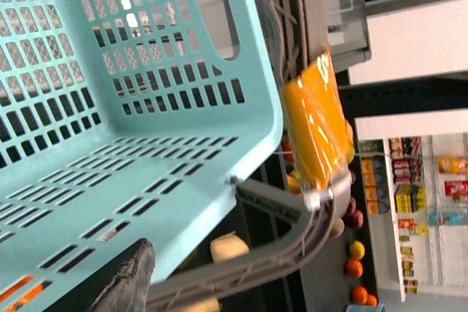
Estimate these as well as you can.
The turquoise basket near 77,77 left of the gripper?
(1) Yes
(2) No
1
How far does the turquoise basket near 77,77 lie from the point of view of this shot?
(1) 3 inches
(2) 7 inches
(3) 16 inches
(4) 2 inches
3
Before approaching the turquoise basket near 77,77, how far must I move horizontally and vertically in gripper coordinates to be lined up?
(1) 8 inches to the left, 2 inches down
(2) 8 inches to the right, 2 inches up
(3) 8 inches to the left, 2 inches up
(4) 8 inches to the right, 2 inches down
1
